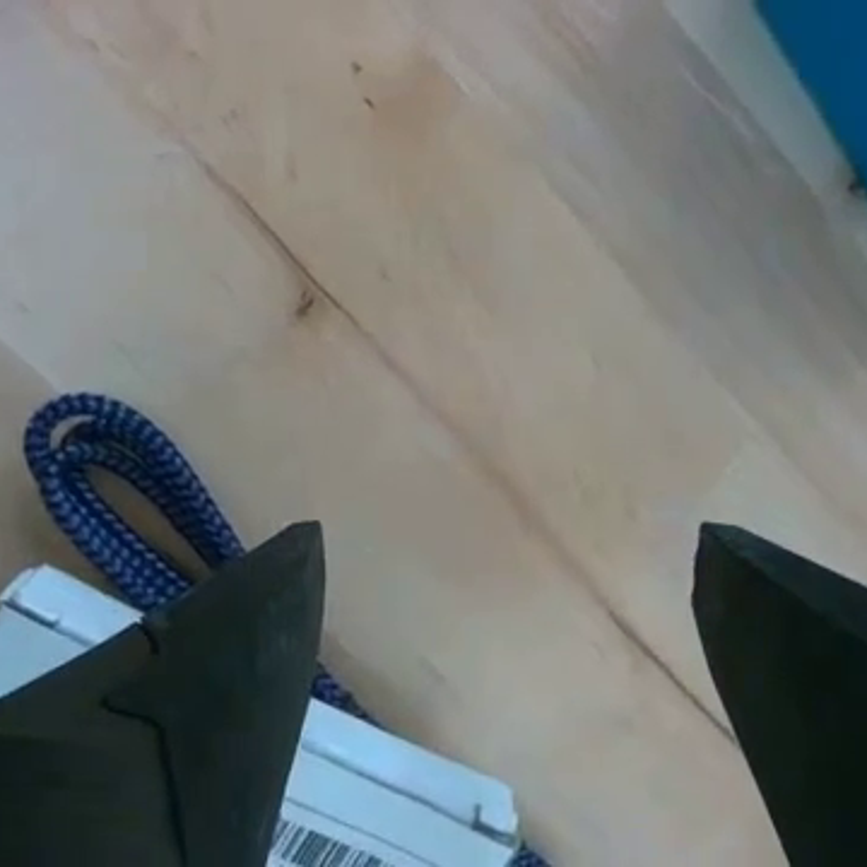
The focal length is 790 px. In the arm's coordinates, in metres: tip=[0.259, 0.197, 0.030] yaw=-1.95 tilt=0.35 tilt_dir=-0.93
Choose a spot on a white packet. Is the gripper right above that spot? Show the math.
White packet: at (379, 791)
Where the gripper would land: (467, 518)
Offset right in the picture ≈ -0.020 m
Offset up in the picture ≈ -0.036 m
Picture right, in the arm's axes = (cos(yaw), sin(yaw)) = (cos(-1.95), sin(-1.95)) = (-0.370, -0.929)
Picture up, in the arm's axes = (-sin(yaw), cos(yaw)) = (0.929, -0.370)
Move = offset right × picture right + offset up × picture up = -0.020 × (-0.370, -0.929) + (-0.036) × (0.929, -0.370) = (-0.026, 0.032) m
Goal = tip + move = (0.259, 0.197) + (-0.026, 0.032) = (0.233, 0.229) m
Distance to move = √((-0.026)² + 0.032²) = 0.041 m
Lined up (within 0.02 m)? 0.041 ≥ 0.02, so no
